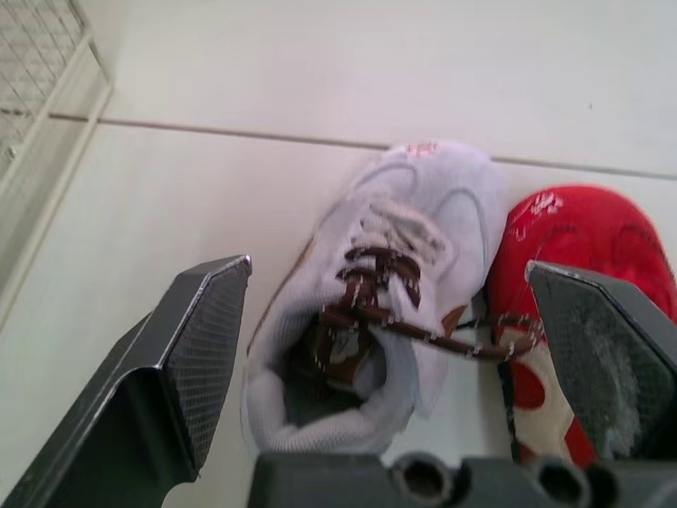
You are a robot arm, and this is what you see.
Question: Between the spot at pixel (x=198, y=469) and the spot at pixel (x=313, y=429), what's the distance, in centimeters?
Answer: approximately 5.5 cm

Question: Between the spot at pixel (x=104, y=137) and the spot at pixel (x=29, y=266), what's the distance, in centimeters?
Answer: approximately 8.2 cm

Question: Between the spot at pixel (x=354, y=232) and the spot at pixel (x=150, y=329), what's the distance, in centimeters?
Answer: approximately 10.0 cm

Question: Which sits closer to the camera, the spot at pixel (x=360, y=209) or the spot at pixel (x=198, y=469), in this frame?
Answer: the spot at pixel (x=198, y=469)

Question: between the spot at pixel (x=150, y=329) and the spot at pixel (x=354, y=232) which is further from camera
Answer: the spot at pixel (x=354, y=232)

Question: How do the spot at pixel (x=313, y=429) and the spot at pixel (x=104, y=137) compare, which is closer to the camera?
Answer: the spot at pixel (x=313, y=429)

